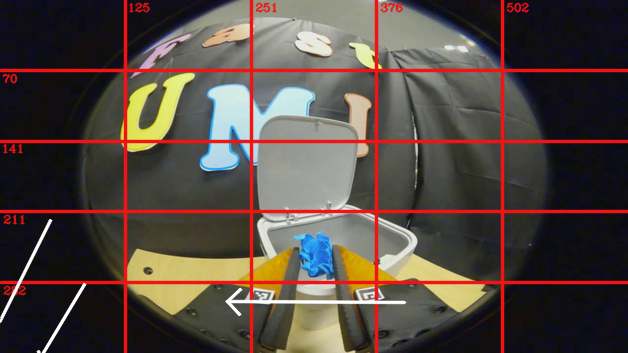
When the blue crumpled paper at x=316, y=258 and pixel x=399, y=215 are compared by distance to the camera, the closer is the blue crumpled paper at x=316, y=258.
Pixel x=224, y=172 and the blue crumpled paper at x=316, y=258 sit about 0.453m from each other.
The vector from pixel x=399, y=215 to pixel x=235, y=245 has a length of 0.869m.
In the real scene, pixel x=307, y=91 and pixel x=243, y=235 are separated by 0.672m, point to point.
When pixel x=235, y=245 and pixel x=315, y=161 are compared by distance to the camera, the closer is pixel x=315, y=161.
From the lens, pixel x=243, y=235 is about 0.519m away.
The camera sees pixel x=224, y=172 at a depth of 0.458m.
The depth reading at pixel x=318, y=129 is 0.281m.
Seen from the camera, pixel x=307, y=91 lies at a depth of 0.523m.
